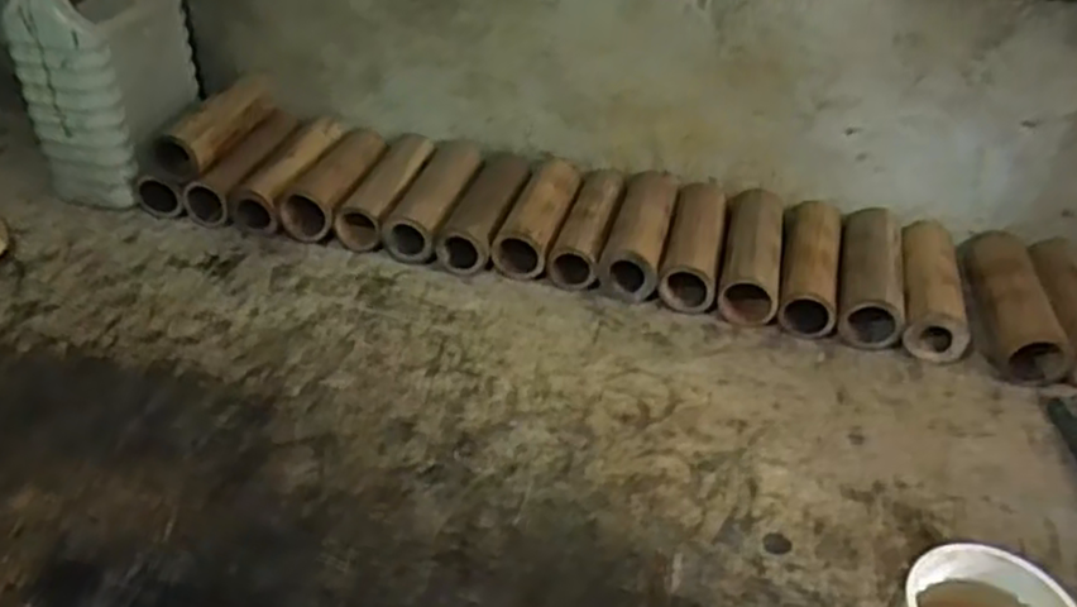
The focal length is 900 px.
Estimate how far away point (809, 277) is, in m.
0.883
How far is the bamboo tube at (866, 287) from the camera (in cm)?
89.5
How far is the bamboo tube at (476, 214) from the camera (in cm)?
96.3
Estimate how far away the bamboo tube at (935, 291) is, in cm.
88.8
